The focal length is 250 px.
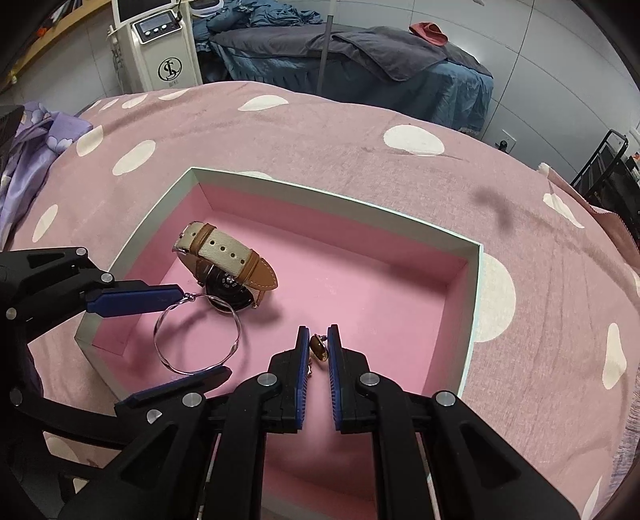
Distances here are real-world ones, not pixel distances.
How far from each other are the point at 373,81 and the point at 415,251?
64.0 cm

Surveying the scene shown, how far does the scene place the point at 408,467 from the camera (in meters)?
0.042

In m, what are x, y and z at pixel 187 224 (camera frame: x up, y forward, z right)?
(0.035, 0.169, -0.103)

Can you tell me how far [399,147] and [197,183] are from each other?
192mm

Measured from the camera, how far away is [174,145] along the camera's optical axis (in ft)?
0.766

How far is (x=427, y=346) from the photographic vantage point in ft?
0.430

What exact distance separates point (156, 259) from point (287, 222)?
10.0cm

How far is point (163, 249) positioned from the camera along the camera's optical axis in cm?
15.3

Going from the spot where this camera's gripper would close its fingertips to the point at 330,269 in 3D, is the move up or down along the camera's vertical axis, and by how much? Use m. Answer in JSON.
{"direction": "up", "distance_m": 0.037}

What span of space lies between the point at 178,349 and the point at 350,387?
0.119 meters

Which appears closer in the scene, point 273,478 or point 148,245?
point 273,478

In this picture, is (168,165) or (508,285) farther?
(168,165)

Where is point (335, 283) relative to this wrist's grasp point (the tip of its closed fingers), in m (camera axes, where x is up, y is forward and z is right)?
(0.028, 0.025, 0.009)

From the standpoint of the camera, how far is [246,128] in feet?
0.785

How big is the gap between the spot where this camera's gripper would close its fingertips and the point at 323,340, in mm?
8

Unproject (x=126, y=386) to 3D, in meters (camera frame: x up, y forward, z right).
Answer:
(-0.083, 0.118, -0.137)

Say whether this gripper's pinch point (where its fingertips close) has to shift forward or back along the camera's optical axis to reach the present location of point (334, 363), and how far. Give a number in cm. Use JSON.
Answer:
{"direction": "back", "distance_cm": 3.9}

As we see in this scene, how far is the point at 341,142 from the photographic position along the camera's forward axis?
223 millimetres

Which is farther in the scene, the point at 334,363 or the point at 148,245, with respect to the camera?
the point at 148,245

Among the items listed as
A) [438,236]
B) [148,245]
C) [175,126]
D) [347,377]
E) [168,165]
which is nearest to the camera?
[347,377]

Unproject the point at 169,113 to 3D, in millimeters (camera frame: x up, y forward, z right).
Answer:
(247, 274, -238)

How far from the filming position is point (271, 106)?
263 mm

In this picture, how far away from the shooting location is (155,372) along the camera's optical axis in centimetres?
12.7

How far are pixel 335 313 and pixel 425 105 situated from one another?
2.267 feet

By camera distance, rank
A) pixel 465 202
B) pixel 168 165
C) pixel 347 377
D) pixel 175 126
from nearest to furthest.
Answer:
pixel 347 377
pixel 465 202
pixel 168 165
pixel 175 126

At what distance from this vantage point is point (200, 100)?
0.930ft

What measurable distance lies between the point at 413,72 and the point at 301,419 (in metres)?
0.712
